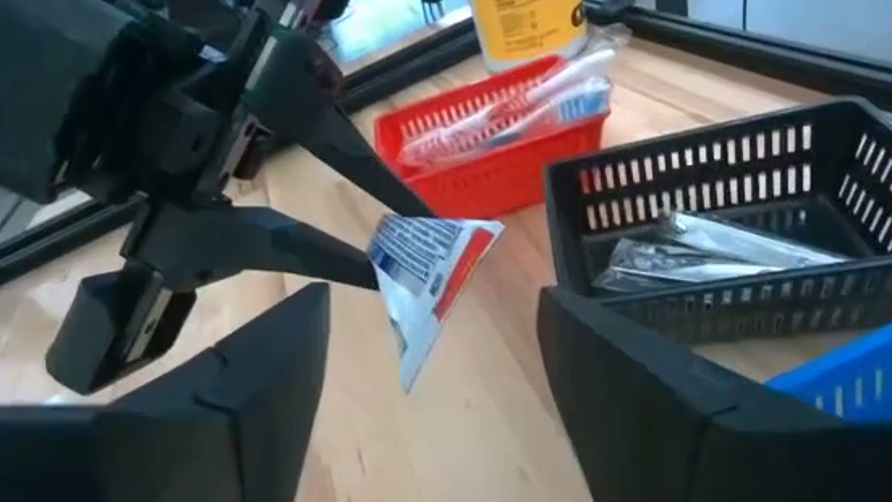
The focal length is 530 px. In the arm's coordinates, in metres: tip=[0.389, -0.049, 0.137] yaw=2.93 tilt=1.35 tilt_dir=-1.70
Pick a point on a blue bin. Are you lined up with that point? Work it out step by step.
Blue bin: at (858, 382)
Spot straight below the gripper: below the picture
Gap right in the picture ≈ 0.105 m
Gap up in the picture ≈ 0.026 m
Picture right, in the arm's axes = (cos(yaw), sin(yaw)) = (cos(2.93), sin(2.93)) = (-0.978, 0.210)
Picture up, in the arm's axes = (-sin(yaw), cos(yaw)) = (-0.210, -0.978)
Move = gap right × picture right + gap up × picture up = 0.105 × (-0.978, 0.210) + 0.026 × (-0.210, -0.978) = (-0.108, -0.003) m
Goal = tip + move = (0.389, -0.049) + (-0.108, -0.003) = (0.281, -0.052) m
Length of the move = √((-0.108)² + (-0.003)²) = 0.108 m
Lined up (within 0.02 m)? 0.108 ≥ 0.02, so no
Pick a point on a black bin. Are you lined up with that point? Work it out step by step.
Black bin: at (800, 172)
Spot straight below the gripper: below the picture
Gap right in the picture ≈ 0.170 m
Gap up in the picture ≈ 0.160 m
Picture right, in the arm's axes = (cos(yaw), sin(yaw)) = (cos(2.93), sin(2.93)) = (-0.978, 0.210)
Picture up, in the arm's axes = (-sin(yaw), cos(yaw)) = (-0.210, -0.978)
Move = gap right × picture right + gap up × picture up = 0.170 × (-0.978, 0.210) + 0.160 × (-0.210, -0.978) = (-0.200, -0.121) m
Goal = tip + move = (0.389, -0.049) + (-0.200, -0.121) = (0.189, -0.170) m
Length of the move = √((-0.200)² + (-0.121)²) = 0.234 m
Lined up (within 0.02 m)? 0.234 ≥ 0.02, so no
